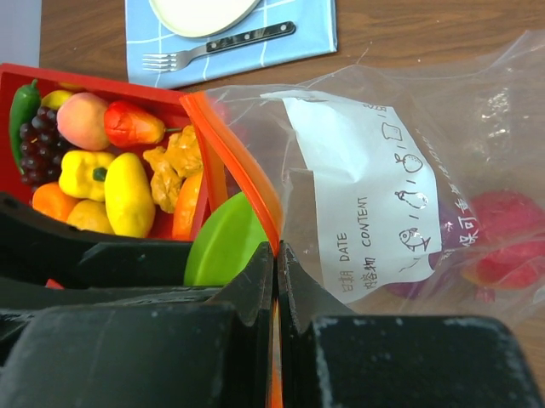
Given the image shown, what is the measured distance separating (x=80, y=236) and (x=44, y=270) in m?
0.025

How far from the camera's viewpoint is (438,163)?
307 mm

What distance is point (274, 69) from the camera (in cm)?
38.4

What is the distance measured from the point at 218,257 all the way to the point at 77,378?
141 mm

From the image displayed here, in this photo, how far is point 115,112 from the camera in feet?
1.373

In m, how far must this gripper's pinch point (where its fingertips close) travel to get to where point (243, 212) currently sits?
0.034

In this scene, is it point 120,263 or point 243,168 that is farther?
point 120,263

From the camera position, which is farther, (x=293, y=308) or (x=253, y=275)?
(x=253, y=275)

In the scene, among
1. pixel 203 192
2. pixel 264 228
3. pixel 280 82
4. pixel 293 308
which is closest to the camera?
pixel 293 308

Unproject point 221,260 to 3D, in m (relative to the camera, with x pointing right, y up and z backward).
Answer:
(-0.029, -0.026, -0.170)

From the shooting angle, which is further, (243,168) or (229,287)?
(243,168)

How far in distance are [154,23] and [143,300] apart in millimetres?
449

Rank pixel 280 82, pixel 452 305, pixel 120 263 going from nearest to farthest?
pixel 120 263
pixel 452 305
pixel 280 82

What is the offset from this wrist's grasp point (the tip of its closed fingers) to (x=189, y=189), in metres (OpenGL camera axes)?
(-0.101, 0.041, -0.231)

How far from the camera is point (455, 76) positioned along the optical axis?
12.01 inches

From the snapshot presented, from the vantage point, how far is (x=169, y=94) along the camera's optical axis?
35.1cm

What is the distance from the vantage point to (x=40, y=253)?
16.8 cm

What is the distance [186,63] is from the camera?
0.432 metres

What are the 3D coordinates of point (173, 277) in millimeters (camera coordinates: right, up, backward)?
(-63, -41, -198)

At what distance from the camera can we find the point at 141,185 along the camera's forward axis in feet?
1.427

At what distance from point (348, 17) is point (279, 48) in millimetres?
79

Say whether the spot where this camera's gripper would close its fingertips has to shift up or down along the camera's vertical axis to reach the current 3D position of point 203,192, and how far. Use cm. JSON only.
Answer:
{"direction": "up", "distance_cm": 3.5}

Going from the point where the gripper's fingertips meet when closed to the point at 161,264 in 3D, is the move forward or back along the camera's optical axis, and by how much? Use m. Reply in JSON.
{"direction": "forward", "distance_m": 0.044}

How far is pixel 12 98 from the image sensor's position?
50.6cm

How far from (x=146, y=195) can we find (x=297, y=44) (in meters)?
0.261

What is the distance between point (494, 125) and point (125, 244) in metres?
0.310

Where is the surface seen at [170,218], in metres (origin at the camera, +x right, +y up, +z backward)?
(-0.146, -0.012, -0.452)
